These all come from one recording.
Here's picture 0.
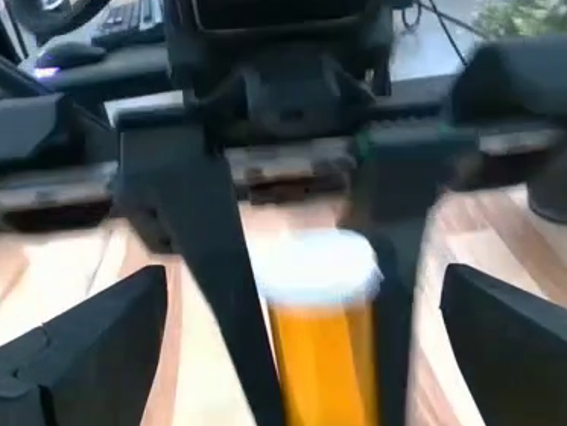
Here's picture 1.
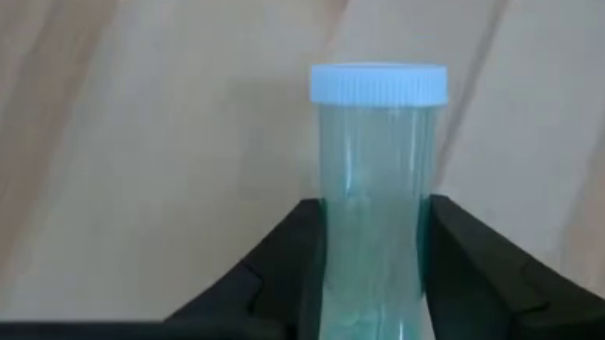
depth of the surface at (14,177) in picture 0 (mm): 134
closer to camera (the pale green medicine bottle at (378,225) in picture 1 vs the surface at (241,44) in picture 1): pale green medicine bottle at (378,225) in picture 1
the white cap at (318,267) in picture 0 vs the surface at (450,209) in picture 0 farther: surface at (450,209) in picture 0
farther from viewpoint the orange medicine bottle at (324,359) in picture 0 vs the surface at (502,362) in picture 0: orange medicine bottle at (324,359) in picture 0
